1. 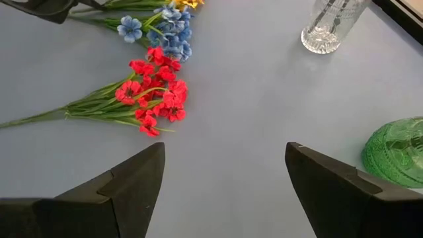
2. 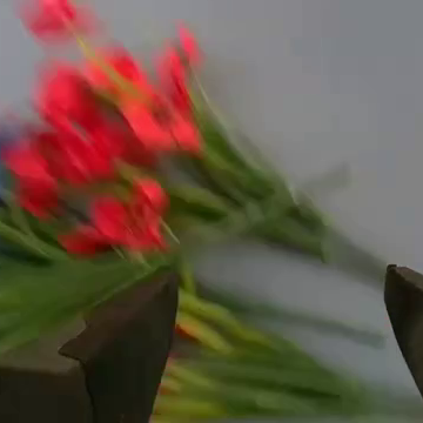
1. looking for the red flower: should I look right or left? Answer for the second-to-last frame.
Left
